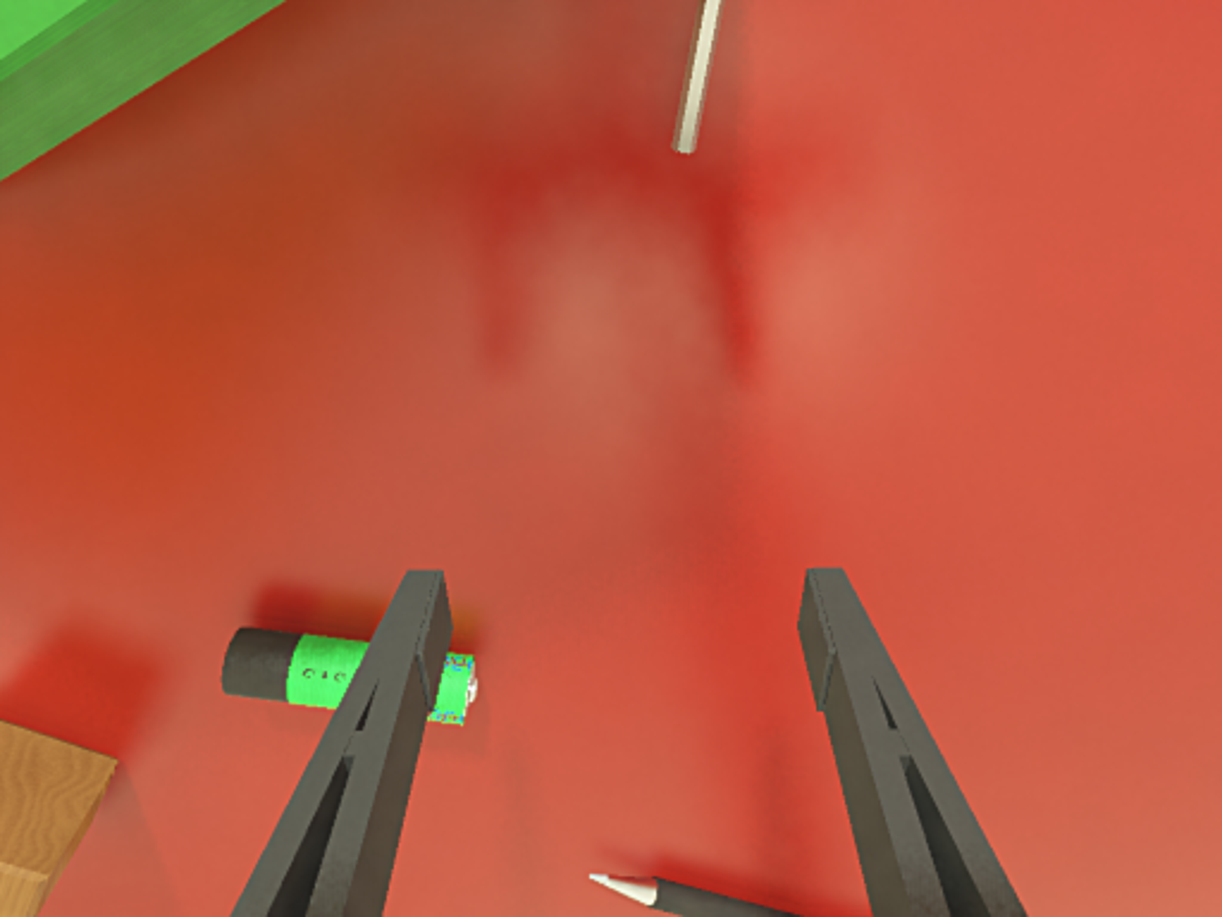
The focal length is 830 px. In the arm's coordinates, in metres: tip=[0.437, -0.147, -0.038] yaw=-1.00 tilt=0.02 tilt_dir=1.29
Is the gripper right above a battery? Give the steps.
Battery: pixel (323, 672)
Spot straight below the gripper: (626, 448)
Error right in the picture: about -0.062 m
Error up in the picture: about -0.047 m
Picture right, in the arm's axes = (cos(yaw), sin(yaw)) = (cos(-1.00), sin(-1.00)) = (0.540, -0.841)
Picture up, in the arm's axes = (-sin(yaw), cos(yaw)) = (0.841, 0.540)
Move = error right * picture right + error up * picture up = -0.062 * (0.540, -0.841) + (-0.047) * (0.841, 0.540) = (-0.073, 0.027) m
Goal = tip + move = (0.437, -0.147) + (-0.073, 0.027) = (0.364, -0.120) m
Length of the move = sqrt((-0.073)^2 + 0.027^2) = 0.078 m
Lined up (within 0.02 m)? 0.078 >= 0.02, so no
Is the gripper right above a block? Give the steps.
Block: pixel (44, 810)
Spot straight below the gripper: (626, 448)
Error right in the picture: about -0.132 m
Error up in the picture: about -0.087 m
Picture right, in the arm's axes = (cos(yaw), sin(yaw)) = (cos(-1.00), sin(-1.00)) = (0.540, -0.841)
Picture up, in the arm's axes = (-sin(yaw), cos(yaw)) = (0.841, 0.540)
Move = error right * picture right + error up * picture up = -0.132 * (0.540, -0.841) + (-0.087) * (0.841, 0.540) = (-0.144, 0.064) m
Goal = tip + move = (0.437, -0.147) + (-0.144, 0.064) = (0.293, -0.083) m
Length of the move = sqrt((-0.144)^2 + 0.064^2) = 0.158 m
Lined up (within 0.02 m)? 0.158 >= 0.02, so no
